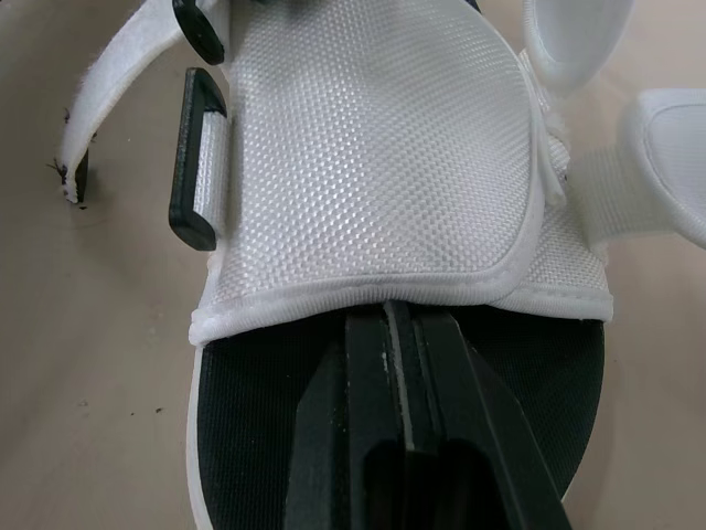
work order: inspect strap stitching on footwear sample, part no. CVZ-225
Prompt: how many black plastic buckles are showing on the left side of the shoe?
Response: there are two black buckles showing.

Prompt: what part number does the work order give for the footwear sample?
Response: part no. CVZ-225

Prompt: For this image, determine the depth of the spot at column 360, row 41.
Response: ~3.9 inches.

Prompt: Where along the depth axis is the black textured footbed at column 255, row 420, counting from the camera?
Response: ~3.4 inches.

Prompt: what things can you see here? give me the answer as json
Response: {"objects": ["white sandal-like shoe", "white straps", "black buckles", "black gripper", "beige surface"]}

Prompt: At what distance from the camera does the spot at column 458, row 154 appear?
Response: ~3.8 inches.

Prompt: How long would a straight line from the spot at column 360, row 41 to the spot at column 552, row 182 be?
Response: ~2.3 inches.

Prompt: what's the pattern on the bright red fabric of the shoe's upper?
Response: the fabric is white, with a woven texture

